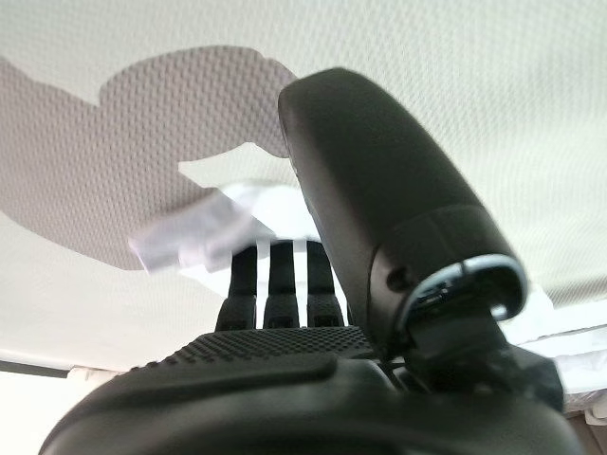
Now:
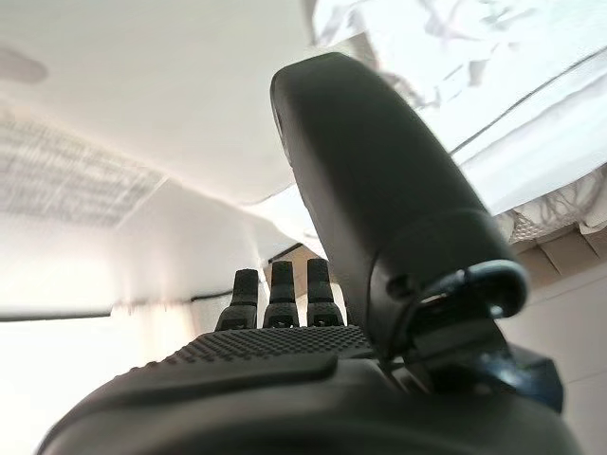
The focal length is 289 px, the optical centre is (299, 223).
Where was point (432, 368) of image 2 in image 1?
on the gripper
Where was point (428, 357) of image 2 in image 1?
on the gripper
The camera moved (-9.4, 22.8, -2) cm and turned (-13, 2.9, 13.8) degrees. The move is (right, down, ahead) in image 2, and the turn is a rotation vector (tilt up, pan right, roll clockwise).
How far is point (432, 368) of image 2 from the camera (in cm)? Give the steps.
Same point in image 1: it moves with the camera, so can't triangulate
Depth by eye ≈ 4.7 cm
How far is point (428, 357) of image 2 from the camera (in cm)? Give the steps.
Same point in image 1: it moves with the camera, so can't triangulate
Depth by eye ≈ 4.7 cm
